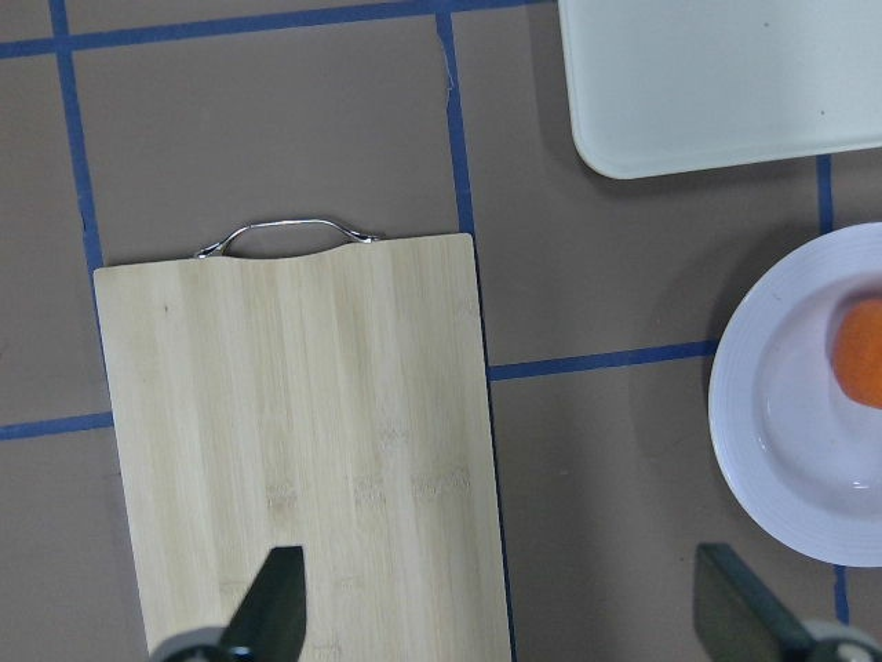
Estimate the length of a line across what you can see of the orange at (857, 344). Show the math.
True size ≈ 6.4 cm
Edges: (857, 304), (857, 402)
Size in the image = 402 − 304 = 98 px
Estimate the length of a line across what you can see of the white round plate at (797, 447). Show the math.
True size ≈ 19.2 cm
Edges: (795, 251), (795, 548)
Size in the image = 548 − 251 = 297 px
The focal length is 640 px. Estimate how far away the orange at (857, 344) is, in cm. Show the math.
Depth = focal length × true size ÷ size in the image = 640 × 6.4 ÷ 98 = 41.8 cm
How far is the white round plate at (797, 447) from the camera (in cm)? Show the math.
Depth = focal length × true size ÷ size in the image = 640 × 19.2 ÷ 297 = 41.4 cm
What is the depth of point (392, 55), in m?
0.412
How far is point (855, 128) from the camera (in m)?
0.423
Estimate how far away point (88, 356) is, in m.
0.422
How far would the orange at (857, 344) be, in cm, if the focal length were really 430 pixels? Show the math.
Depth = focal length × true size ÷ size in the image = 430 × 6.4 ÷ 98 = 28.1 cm
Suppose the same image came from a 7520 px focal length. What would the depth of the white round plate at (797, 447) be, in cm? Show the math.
Depth = focal length × true size ÷ size in the image = 7520 × 19.2 ÷ 297 = 486.1 cm
